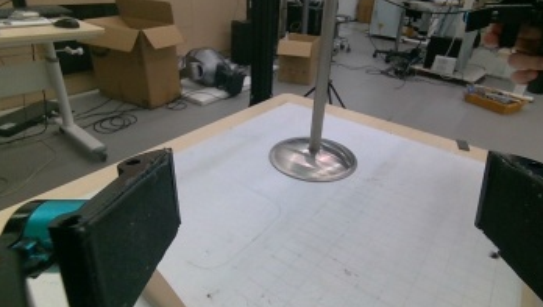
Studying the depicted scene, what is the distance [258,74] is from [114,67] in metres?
1.264

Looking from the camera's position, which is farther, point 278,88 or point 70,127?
point 278,88

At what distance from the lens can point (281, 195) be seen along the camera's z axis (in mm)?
480

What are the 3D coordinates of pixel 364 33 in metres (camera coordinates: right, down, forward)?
(1.461, -1.886, 5.189)

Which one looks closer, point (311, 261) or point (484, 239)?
point (311, 261)

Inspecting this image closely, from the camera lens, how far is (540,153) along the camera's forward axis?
1998mm

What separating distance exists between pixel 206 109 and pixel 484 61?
3257mm

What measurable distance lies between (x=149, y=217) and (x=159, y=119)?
227.4 centimetres

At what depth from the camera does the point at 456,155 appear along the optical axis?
23.95 inches

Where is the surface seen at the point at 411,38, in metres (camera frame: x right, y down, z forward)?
(1.965, -1.623, 4.599)

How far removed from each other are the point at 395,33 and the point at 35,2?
14.007 feet

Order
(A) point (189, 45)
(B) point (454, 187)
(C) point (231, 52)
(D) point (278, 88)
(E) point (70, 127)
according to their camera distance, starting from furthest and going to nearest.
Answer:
(C) point (231, 52)
(A) point (189, 45)
(D) point (278, 88)
(E) point (70, 127)
(B) point (454, 187)

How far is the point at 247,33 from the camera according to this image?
124.52 inches

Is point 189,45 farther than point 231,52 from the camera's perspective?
No

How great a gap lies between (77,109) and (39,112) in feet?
0.818

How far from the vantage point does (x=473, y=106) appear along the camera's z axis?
2.667 metres

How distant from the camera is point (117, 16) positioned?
249.9 centimetres

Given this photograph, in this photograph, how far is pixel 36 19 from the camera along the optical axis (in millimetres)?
1533

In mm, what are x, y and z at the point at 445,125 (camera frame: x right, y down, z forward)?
(1239, -200, 2324)

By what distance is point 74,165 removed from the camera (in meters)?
1.700

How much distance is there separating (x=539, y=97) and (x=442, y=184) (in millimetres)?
3372

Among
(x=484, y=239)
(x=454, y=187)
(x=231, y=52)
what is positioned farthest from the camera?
(x=231, y=52)

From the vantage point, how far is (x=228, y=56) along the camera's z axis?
354.3 centimetres
